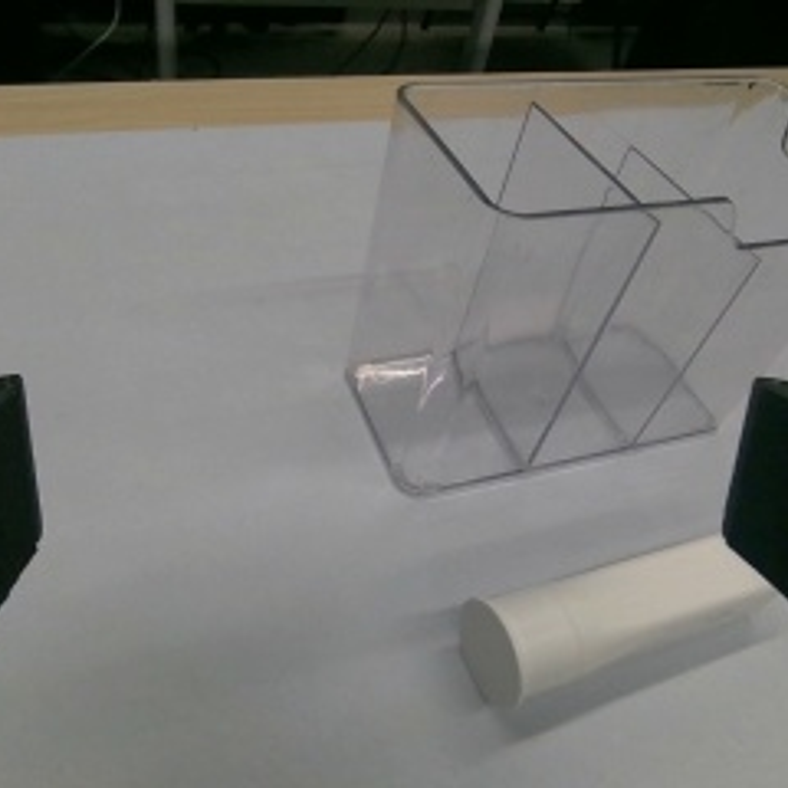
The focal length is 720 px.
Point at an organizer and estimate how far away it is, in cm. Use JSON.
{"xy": [612, 247], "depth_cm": 16.9}
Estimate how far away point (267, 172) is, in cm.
34.1
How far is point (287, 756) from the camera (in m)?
0.167
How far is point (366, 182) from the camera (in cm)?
34.6
